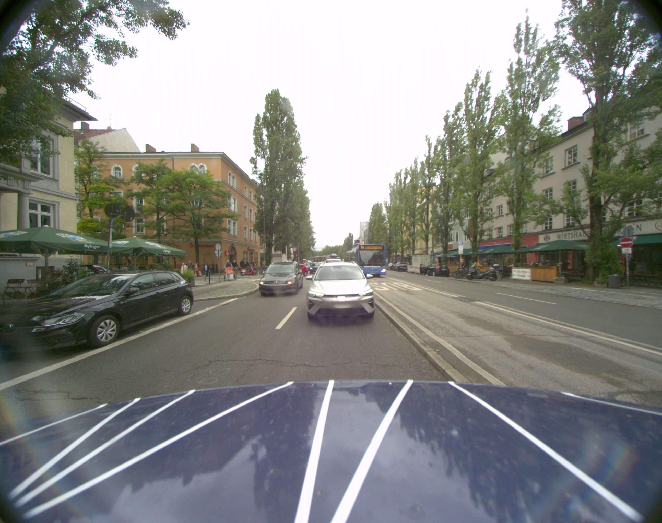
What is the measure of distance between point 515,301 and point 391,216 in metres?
49.0

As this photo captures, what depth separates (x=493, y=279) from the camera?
1772 centimetres

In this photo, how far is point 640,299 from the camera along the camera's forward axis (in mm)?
9798

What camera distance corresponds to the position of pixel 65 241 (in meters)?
8.43

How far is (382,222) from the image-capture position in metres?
78.4

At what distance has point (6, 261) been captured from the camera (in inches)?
399

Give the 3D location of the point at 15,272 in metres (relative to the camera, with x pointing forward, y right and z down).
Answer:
(10.49, -14.31, 0.36)

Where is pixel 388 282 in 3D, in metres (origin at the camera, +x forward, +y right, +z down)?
(16.79, 4.04, 1.29)

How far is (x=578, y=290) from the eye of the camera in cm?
1229

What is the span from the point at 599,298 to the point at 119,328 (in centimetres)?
1691

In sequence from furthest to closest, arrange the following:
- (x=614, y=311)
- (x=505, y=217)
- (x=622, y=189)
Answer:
(x=505, y=217) → (x=622, y=189) → (x=614, y=311)

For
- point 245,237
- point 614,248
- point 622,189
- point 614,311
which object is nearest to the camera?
point 614,311

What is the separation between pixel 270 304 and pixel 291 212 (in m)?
25.2

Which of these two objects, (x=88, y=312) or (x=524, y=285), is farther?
(x=524, y=285)

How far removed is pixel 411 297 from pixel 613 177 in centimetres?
1338

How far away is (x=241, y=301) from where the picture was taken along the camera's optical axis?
1041 centimetres

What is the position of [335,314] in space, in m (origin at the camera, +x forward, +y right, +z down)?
(5.26, 0.08, 1.13)

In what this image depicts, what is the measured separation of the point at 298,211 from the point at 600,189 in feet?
94.4

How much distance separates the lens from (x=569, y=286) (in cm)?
1464

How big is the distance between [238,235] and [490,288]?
35255 millimetres

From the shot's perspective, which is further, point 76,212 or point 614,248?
point 614,248

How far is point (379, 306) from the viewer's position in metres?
7.97
